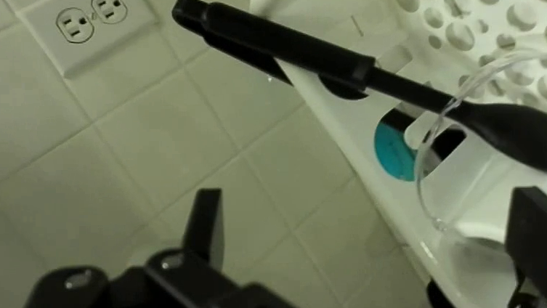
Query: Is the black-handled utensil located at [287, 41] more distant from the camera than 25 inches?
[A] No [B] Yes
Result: A
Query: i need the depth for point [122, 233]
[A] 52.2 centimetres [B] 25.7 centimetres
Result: A
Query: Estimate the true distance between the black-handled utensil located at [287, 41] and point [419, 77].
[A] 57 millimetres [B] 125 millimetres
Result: B
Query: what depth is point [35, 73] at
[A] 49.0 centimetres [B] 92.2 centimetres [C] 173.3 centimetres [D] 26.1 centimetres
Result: A
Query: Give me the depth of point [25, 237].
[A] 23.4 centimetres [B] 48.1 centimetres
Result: B
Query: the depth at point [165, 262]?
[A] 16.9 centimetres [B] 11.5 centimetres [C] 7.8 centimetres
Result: B
